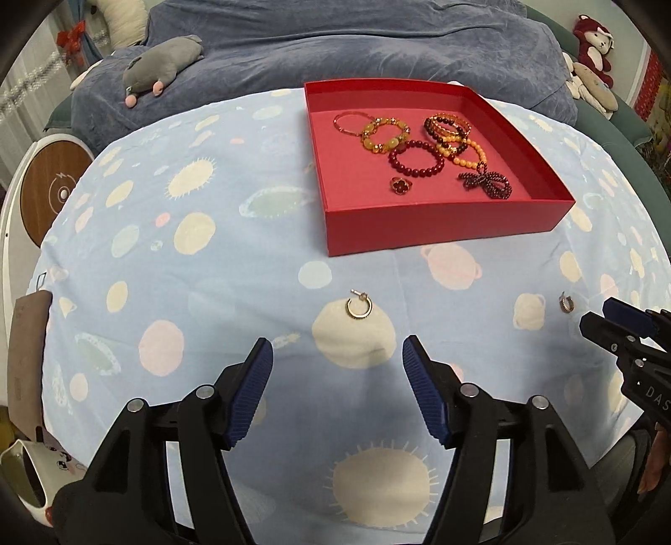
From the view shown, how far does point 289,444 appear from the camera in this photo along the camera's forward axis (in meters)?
0.132

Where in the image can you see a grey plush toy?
[162,67]

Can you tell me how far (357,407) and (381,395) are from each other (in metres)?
0.017

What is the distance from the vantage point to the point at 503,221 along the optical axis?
0.177 meters

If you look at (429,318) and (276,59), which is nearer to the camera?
(429,318)

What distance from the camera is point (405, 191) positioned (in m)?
0.221

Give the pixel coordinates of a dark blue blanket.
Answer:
[336, 46]

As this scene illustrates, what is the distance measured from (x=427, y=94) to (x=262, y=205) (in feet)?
0.928

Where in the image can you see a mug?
(25,478)

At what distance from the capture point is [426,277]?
0.602 feet

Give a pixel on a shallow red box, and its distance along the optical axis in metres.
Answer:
(445,227), 0.177 metres

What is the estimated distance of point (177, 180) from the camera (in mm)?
251

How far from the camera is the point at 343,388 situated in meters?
0.149

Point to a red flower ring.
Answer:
(399, 185)

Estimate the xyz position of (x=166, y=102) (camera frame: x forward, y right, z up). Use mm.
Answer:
(622, -604, 608)

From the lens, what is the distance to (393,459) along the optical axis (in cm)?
12.5

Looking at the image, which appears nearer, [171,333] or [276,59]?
[171,333]

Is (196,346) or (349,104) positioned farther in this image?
(349,104)

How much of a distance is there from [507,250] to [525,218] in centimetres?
3.4

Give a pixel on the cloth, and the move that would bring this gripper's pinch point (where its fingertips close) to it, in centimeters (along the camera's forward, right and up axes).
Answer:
(210, 260), offset (6.6, -10.4, 4.5)

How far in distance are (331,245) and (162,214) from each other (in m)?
0.193

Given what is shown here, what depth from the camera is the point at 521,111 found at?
1.149ft

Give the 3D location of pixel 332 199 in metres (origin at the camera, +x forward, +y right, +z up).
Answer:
(0.221, -0.003, 0.064)
